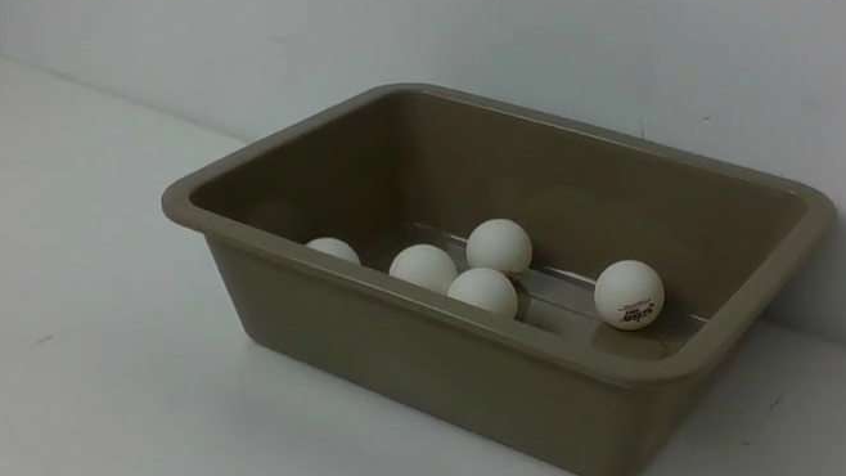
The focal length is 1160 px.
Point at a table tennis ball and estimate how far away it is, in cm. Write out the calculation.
Position in the image: (629, 297)
Opposite edges: (594, 295), (664, 295)
Apparent size = 664 - 594 = 70 px
Physical size ≈ 4.0 cm
Depth = focal length · physical size / apparent size = 1160 · 4.0 / 70 = 66.3 cm
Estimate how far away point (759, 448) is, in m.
0.596
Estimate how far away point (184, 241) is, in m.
0.763
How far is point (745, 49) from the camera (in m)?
0.636
